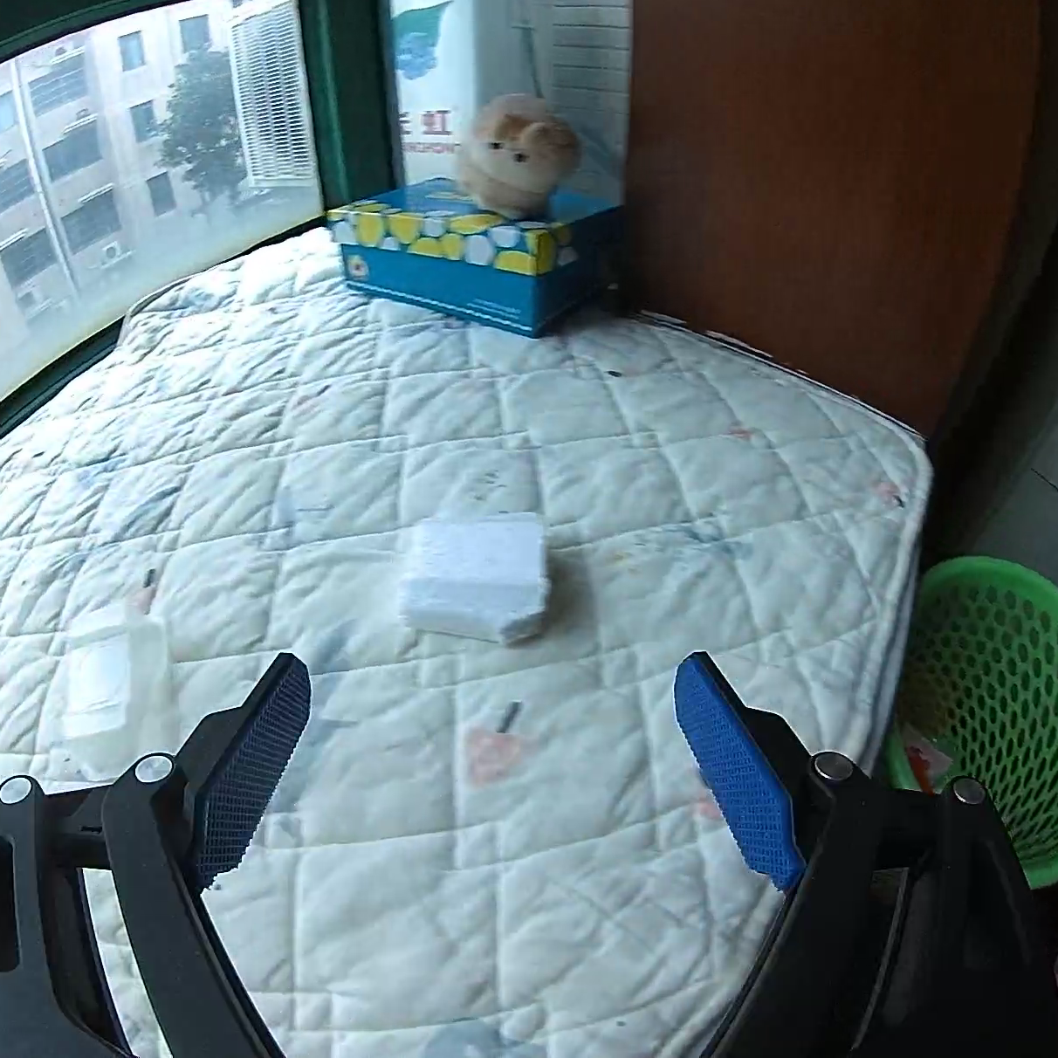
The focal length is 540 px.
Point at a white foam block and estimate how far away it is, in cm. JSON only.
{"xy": [475, 579], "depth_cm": 22.6}
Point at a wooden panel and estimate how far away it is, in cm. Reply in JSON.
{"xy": [839, 184], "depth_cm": 25.6}
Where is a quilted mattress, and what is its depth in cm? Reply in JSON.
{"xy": [577, 839], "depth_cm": 17.4}
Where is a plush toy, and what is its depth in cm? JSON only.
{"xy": [520, 155], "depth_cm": 30.5}
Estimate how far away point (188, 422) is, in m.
0.366
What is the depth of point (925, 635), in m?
0.336
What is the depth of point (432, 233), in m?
0.377
